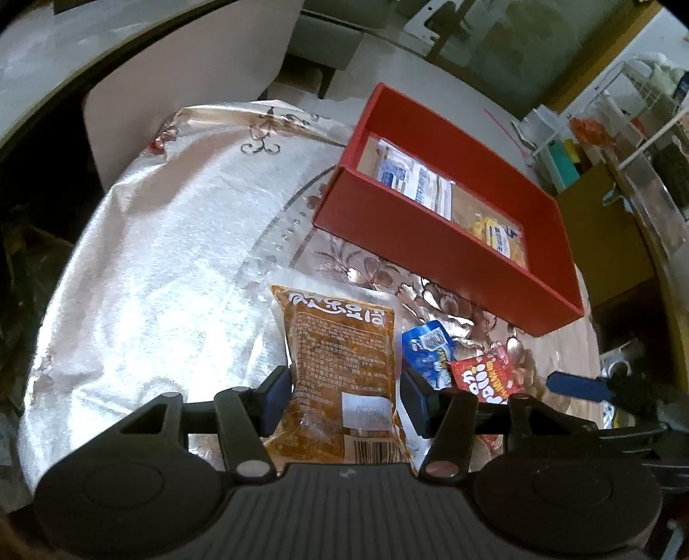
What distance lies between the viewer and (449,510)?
0.152ft

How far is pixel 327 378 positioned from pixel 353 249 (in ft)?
0.48

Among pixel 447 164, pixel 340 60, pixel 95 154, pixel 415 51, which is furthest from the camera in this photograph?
pixel 415 51

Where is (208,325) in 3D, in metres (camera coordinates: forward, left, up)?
(0.199, 0.092, -0.018)

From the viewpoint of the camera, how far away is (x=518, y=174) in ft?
1.14

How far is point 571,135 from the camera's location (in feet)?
3.12

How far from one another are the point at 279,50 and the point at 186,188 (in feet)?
1.66

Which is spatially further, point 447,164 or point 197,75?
point 447,164

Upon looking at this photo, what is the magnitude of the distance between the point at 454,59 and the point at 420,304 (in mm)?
1813

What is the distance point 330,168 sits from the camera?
0.30 m

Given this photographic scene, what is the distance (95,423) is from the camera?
143 millimetres

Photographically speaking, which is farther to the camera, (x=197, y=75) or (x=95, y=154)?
(x=197, y=75)

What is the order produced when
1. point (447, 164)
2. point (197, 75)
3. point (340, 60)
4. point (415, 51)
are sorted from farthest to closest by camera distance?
point (415, 51)
point (340, 60)
point (447, 164)
point (197, 75)

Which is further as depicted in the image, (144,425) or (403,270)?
(403,270)

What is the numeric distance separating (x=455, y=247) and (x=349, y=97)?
87.3cm

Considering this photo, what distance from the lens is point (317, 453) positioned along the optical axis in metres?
0.13

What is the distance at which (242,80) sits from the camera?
40.4cm

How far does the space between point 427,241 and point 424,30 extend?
2.16 meters

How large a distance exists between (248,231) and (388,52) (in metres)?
1.52

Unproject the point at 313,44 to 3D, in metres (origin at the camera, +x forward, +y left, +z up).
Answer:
(0.616, 0.083, 0.640)

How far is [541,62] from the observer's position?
3.851ft

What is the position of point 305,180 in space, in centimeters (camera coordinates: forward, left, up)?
(28.2, 3.8, 11.0)

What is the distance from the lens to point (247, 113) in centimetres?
26.6
